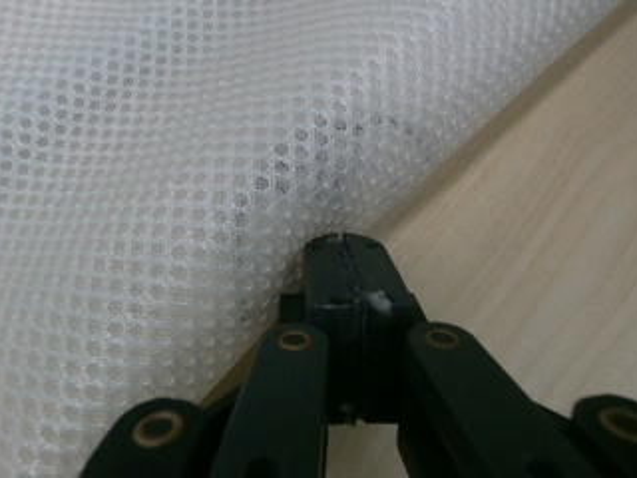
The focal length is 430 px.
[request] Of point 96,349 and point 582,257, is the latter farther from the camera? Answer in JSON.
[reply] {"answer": true}
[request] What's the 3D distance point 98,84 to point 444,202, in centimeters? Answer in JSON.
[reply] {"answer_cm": 11}
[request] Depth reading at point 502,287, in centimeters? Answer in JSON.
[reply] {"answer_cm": 12}
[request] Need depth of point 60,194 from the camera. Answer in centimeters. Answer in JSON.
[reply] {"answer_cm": 13}
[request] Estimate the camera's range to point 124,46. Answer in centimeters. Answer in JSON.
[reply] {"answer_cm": 14}
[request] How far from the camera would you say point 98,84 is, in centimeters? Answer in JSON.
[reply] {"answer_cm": 13}
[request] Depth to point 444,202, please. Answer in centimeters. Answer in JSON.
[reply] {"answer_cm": 12}
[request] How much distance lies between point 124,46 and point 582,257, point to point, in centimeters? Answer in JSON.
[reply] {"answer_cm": 15}
